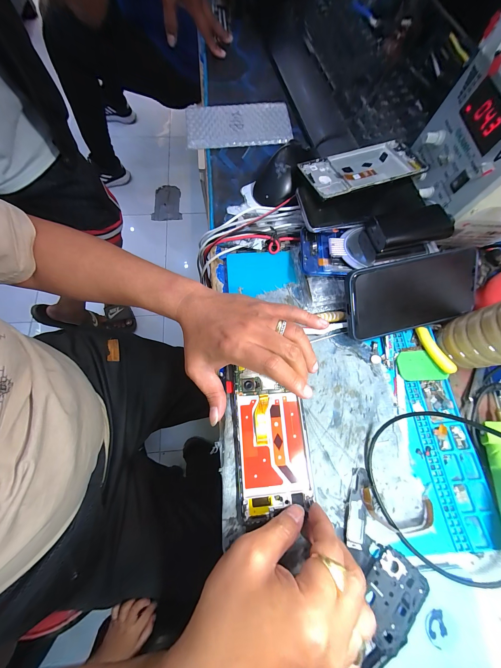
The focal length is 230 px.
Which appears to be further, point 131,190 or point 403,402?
point 131,190

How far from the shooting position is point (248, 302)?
25.3cm

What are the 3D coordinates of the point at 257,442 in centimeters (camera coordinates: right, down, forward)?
(0.8, 11.3, 24.2)

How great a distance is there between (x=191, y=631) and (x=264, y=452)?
0.412 ft

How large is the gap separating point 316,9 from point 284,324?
2.521 feet

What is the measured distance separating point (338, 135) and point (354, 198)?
0.15 m

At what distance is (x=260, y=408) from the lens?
0.827 feet

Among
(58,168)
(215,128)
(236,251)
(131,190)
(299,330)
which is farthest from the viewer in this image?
(131,190)

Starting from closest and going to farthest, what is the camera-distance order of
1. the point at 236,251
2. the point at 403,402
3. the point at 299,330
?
the point at 299,330 < the point at 403,402 < the point at 236,251

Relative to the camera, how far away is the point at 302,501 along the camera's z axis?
0.23 m

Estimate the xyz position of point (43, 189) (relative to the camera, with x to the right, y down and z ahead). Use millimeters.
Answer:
(-461, -323, 517)

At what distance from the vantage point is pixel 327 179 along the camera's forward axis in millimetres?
308

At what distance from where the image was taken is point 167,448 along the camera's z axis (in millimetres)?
962

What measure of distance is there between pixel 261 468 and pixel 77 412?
0.861ft

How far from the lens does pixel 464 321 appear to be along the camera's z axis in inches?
10.24

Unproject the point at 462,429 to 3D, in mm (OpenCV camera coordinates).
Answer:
(232, 105, 255)

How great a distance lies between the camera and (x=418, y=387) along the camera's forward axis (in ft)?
0.88

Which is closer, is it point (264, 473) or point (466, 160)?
point (264, 473)

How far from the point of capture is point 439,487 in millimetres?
238

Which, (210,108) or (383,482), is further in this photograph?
(210,108)

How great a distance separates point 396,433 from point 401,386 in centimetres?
5.3

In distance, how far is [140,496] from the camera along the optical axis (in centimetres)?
44.7

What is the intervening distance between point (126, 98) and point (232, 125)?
5.874 feet
